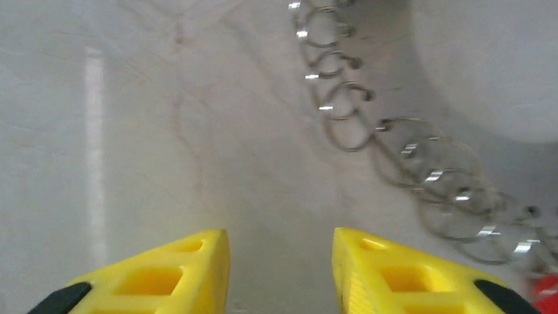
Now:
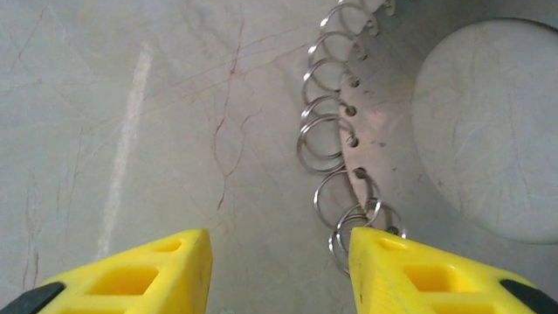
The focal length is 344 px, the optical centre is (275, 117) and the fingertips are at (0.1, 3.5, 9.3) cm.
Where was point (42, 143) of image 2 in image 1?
out of view
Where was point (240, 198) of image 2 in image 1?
[219, 177]
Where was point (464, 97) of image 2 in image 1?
[463, 16]
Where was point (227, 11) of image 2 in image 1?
out of view
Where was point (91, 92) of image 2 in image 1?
[19, 97]
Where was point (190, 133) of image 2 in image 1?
[147, 119]
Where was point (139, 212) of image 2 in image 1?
[109, 216]
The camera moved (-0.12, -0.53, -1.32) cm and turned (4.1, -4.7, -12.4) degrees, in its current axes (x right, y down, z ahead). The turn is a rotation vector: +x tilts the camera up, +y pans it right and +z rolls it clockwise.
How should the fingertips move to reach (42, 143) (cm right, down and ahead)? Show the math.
Match in image 1: out of view, so can't triangulate
Depth ≈ 12.8 cm
Right of the camera = (x - centre x) · depth / focal length = (42 - 275) · 12.8 / 344 = -8.7 cm
Down from the camera = (y - centre y) · depth / focal length = (143 - 117) · 12.8 / 344 = 1.0 cm
Offset = (right, down, depth) - fingertips = (-8.7, 1.0, 12.8) - (0.1, 3.5, 9.3) = (-8.8, -2.5, 3.5) cm
Would the fingertips close on that exact spot? no
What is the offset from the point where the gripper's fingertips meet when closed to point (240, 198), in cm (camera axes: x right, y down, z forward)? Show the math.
Match in image 1: (219, 177)
Lens distortion: small
Corrected for the turn = (219, 177) rotated by (-4.1, 4.7, 12.4) degrees = (233, 191)
Shift in x = 233 - 240 = -7 px, too small to triangulate
Depth ≈ 12.5 cm
Right of the camera = (x - centre x) · depth / focal length = (240 - 275) · 12.5 / 344 = -1.3 cm
Down from the camera = (y - centre y) · depth / focal length = (198 - 117) · 12.5 / 344 = 2.9 cm
Offset = (right, down, depth) - fingertips = (-1.3, 2.9, 12.5) - (0.1, 3.5, 9.3) = (-1.4, -0.6, 3.2) cm
Would the fingertips close on that exact spot? no
